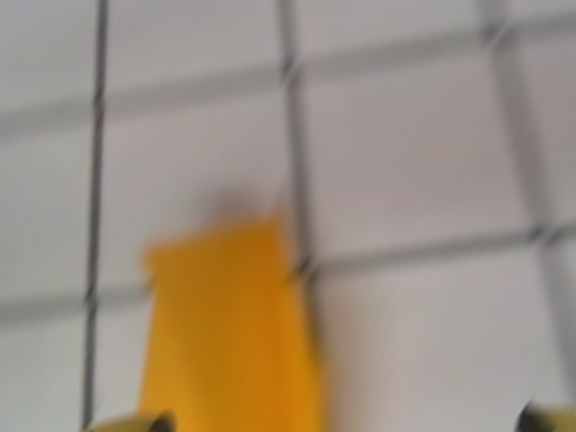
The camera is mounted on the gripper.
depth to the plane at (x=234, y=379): 278 mm
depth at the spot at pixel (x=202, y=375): 282 mm
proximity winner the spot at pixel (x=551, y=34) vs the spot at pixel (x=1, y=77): the spot at pixel (x=551, y=34)
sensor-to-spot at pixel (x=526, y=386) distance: 268 mm
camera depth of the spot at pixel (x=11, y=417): 312 mm
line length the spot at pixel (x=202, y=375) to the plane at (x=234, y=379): 14 mm
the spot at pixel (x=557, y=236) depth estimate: 285 mm
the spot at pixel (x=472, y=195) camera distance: 300 mm
